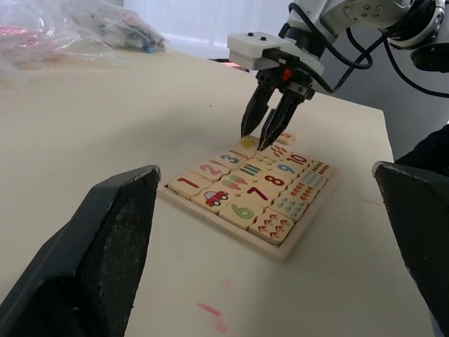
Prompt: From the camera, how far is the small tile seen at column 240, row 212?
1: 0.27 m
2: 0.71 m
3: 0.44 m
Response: 1: 0.27 m

